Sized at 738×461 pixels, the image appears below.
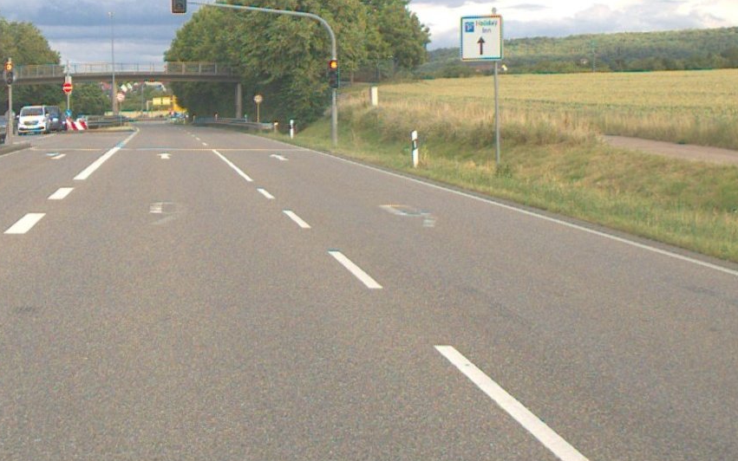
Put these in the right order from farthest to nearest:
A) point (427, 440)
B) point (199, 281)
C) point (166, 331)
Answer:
point (199, 281)
point (166, 331)
point (427, 440)

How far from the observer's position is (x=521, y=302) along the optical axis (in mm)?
11418

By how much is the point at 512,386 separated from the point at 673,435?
47.1 inches

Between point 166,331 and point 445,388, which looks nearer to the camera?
point 445,388

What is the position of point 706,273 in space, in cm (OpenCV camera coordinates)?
(312, 36, 1364)

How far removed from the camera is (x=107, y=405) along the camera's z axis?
7061mm

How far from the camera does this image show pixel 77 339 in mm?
9106

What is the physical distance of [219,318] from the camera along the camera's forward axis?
1015cm

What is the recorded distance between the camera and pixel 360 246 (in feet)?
51.1

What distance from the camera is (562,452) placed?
6520 mm

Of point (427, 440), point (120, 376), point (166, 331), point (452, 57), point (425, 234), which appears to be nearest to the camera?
point (427, 440)

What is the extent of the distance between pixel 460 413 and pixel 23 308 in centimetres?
458

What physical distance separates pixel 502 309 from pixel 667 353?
6.52ft

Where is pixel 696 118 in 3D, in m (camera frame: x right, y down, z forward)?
(9.31, -3.11, 41.38)

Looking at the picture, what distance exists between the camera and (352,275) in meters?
12.8

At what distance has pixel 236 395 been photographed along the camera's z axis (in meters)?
7.47

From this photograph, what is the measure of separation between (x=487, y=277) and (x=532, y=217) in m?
7.25

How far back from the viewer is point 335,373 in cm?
817

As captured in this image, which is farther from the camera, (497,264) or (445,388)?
(497,264)

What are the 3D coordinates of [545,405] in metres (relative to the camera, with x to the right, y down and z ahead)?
(0.90, 0.86, 7.55)

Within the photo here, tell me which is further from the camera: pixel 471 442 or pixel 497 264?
pixel 497 264

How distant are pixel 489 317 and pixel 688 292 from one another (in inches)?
95.4

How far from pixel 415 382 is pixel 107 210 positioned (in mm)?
12933
